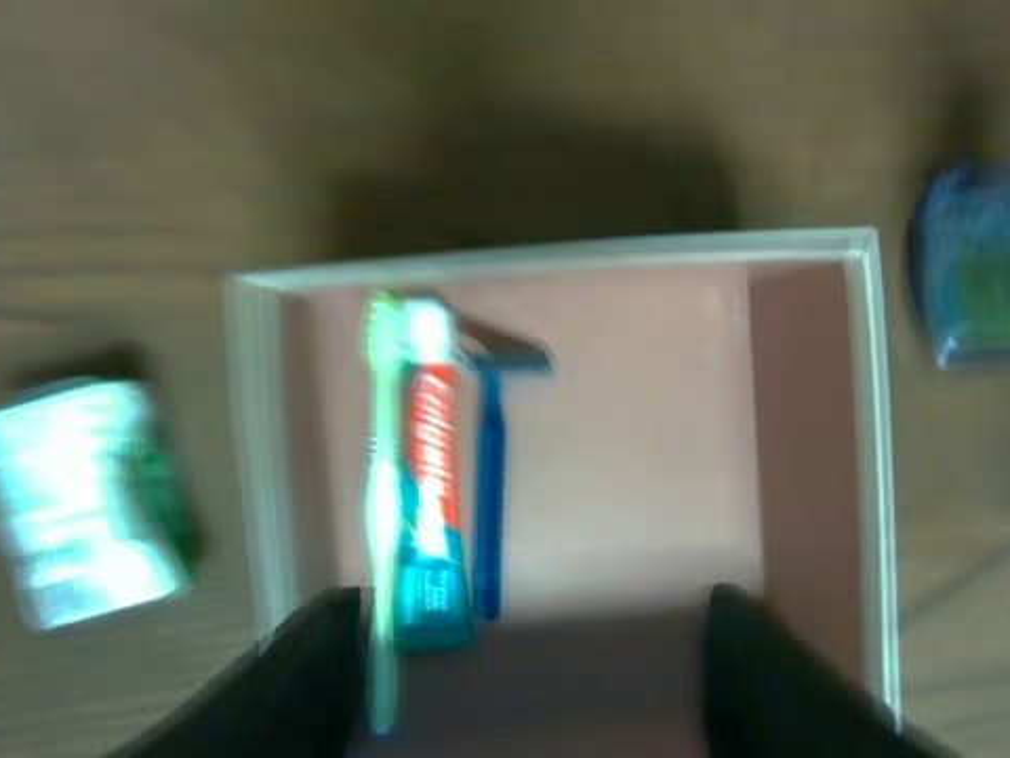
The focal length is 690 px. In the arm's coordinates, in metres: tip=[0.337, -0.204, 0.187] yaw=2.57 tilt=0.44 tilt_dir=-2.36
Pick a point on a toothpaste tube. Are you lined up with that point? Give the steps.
Toothpaste tube: at (430, 586)
Going straight down, the gripper lands at: (466, 443)
Gap right in the picture ≈ -0.015 m
Gap up in the picture ≈ -0.060 m
Picture right, in the arm's axes = (cos(yaw), sin(yaw)) = (cos(2.57), sin(2.57)) = (-0.841, 0.541)
Picture up, in the arm's axes = (-sin(yaw), cos(yaw)) = (-0.541, -0.841)
Move = gap right * picture right + gap up * picture up = -0.015 * (-0.841, 0.541) + (-0.060) * (-0.541, -0.841) = (0.045, 0.042) m
New position = tip + move = (0.337, -0.204) + (0.045, 0.042) = (0.382, -0.162) m
Distance to move = sqrt(0.045^2 + 0.042^2) = 0.062 m
Lined up (within 0.02 m)? 0.062 >= 0.02, so no
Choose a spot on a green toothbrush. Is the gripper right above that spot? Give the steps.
Green toothbrush: at (388, 314)
Going straight down, the gripper lands at: (466, 443)
Gap right in the picture ≈ -0.032 m
Gap up in the picture ≈ 0.053 m
Picture right, in the arm's axes = (cos(yaw), sin(yaw)) = (cos(2.57), sin(2.57)) = (-0.841, 0.541)
Picture up, in the arm's axes = (-sin(yaw), cos(yaw)) = (-0.541, -0.841)
Move = gap right * picture right + gap up * picture up = -0.032 * (-0.841, 0.541) + 0.053 * (-0.541, -0.841) = (-0.002, -0.062) m
New position = tip + move = (0.337, -0.204) + (-0.002, -0.062) = (0.335, -0.266) m
Distance to move = sqrt((-0.002)^2 + (-0.062)^2) = 0.062 m
Lined up (within 0.02 m)? 0.062 >= 0.02, so no
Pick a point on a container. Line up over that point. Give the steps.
Container: at (701, 428)
Going straight down, the gripper lands at: (466, 443)
Gap right in the picture ≈ 0.104 m
Gap up in the picture ≈ 0.007 m
Picture right, in the arm's axes = (cos(yaw), sin(yaw)) = (cos(2.57), sin(2.57)) = (-0.841, 0.541)
Picture up, in the arm's axes = (-sin(yaw), cos(yaw)) = (-0.541, -0.841)
Move = gap right * picture right + gap up * picture up = 0.104 * (-0.841, 0.541) + 0.007 * (-0.541, -0.841) = (-0.091, 0.050) m
New position = tip + move = (0.337, -0.204) + (-0.091, 0.050) = (0.246, -0.154) m
Distance to move = sqrt((-0.091)^2 + 0.050^2) = 0.104 m
Already lined up (within 0.02 m)? 0.104 >= 0.02, so no
